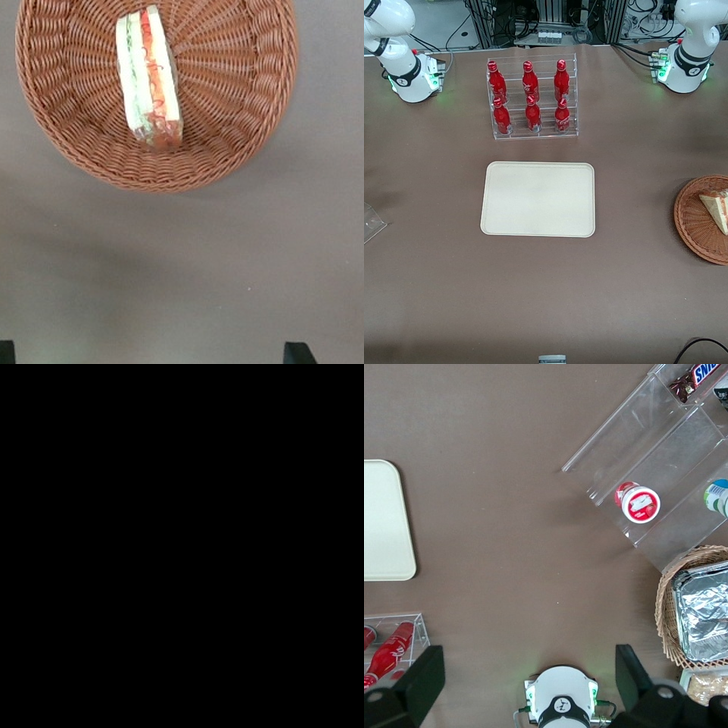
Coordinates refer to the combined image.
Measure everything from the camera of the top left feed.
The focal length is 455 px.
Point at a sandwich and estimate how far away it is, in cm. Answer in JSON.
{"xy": [150, 80], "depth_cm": 43.3}
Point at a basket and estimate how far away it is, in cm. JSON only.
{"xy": [248, 56], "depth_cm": 50.1}
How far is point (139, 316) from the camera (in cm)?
65.2
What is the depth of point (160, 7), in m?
0.492
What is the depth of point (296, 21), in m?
0.496
